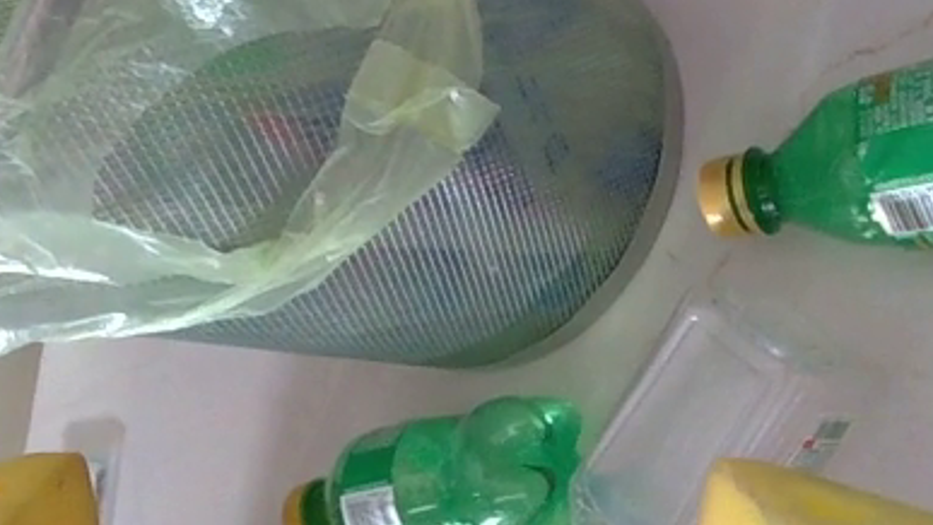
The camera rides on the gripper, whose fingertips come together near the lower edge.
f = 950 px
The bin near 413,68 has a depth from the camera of 27 cm.
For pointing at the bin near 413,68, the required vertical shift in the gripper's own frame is down.
